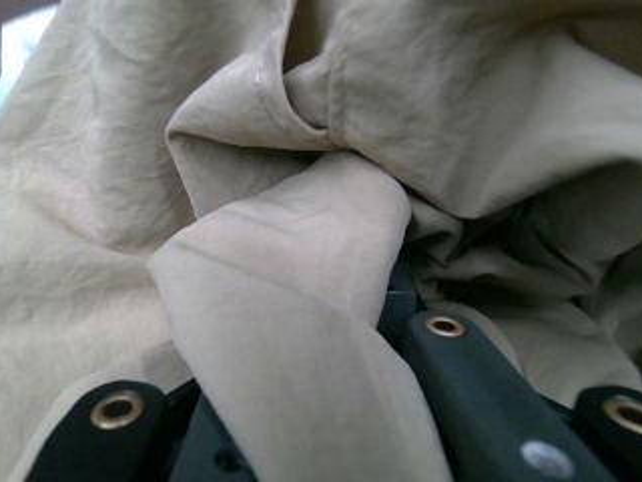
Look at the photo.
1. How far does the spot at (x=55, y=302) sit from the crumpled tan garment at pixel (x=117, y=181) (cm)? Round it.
About 4cm apart.
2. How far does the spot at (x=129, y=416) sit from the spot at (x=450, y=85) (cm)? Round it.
About 8cm apart.
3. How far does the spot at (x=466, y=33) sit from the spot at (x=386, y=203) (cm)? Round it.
About 4cm apart.
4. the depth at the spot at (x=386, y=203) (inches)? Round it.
Estimated at 3in.
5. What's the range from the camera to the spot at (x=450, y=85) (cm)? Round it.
About 9cm from the camera.
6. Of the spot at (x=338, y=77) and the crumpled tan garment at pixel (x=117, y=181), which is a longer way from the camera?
I think the crumpled tan garment at pixel (x=117, y=181).
